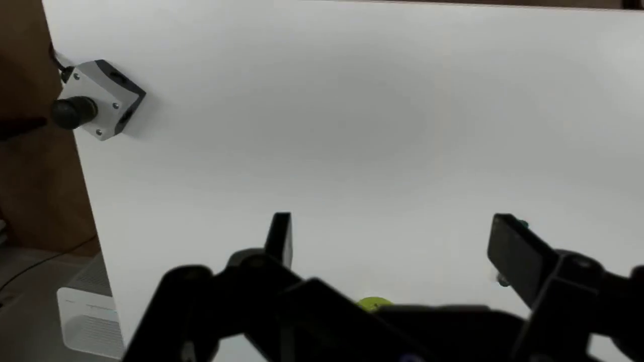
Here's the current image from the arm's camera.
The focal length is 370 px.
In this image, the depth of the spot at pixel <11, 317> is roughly fifty-five inches.
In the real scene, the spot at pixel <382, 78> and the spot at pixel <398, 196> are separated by seven inches, point to point.
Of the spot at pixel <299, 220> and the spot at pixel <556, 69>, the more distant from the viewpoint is the spot at pixel <299, 220>.
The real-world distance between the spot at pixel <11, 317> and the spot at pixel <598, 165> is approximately seventy-four inches.
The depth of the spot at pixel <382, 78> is twenty inches.
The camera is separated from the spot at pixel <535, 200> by twenty-three inches.
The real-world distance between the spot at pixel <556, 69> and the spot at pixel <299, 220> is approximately seventeen inches.
